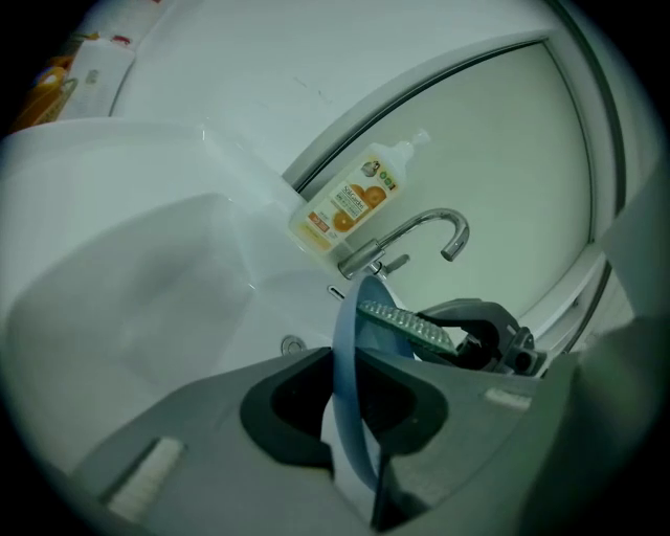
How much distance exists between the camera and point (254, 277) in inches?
11.27

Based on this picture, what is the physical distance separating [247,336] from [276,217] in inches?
8.81

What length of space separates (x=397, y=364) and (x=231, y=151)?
443mm

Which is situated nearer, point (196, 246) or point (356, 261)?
point (196, 246)

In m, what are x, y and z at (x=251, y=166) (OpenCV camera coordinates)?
(-0.183, -0.217, 0.281)

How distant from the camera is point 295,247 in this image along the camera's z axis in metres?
0.282

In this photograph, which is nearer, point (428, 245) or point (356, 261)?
point (356, 261)

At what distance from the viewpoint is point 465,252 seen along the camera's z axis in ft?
1.634

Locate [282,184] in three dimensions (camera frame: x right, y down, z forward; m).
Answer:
(-0.119, -0.181, 0.310)

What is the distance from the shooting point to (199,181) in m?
0.173

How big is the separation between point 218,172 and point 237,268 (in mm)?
182

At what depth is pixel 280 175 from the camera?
12.16 inches

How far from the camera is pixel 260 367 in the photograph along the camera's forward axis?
0.063m

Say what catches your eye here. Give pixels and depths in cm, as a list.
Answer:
- plate (348, 397): 8.2 cm

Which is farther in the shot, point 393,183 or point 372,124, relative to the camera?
point 372,124

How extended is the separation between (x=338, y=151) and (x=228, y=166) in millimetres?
309

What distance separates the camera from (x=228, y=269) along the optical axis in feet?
0.858

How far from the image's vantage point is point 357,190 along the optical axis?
0.242 meters
